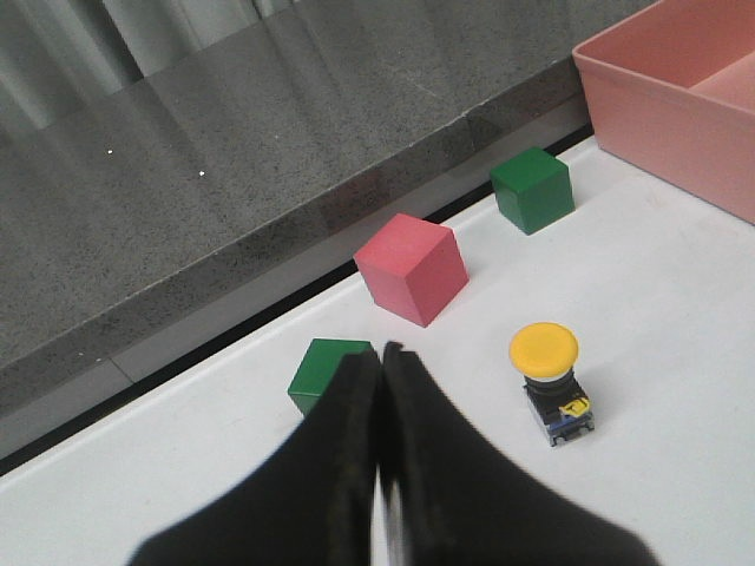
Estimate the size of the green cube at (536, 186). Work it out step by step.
Physical span: about 7.1 cm
Edge pixels: (499, 209), (567, 169)
Span in pixels = sqrt((567 - 499)^2 + (209 - 169)^2) = 79 px
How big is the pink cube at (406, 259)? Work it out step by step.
Physical span: about 8.2 cm
Edge pixels: (379, 232), (449, 302)
Span in pixels = sqrt((449 - 379)^2 + (302 - 232)^2) = 99 px
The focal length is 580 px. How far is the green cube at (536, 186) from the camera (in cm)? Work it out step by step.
Depth = focal length * physical span / span in pixels = 580 * 7.1 / 79 = 52.1 cm
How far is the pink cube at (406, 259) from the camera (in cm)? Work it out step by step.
Depth = focal length * physical span / span in pixels = 580 * 8.2 / 99 = 48.0 cm
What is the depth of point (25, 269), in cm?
58.1
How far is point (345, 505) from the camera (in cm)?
6.8
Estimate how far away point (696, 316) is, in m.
0.395
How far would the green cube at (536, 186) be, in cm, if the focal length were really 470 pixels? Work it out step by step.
Depth = focal length * physical span / span in pixels = 470 * 7.1 / 79 = 42.2 cm
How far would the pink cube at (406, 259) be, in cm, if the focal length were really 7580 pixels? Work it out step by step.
Depth = focal length * physical span / span in pixels = 7580 * 8.2 / 99 = 627.8 cm
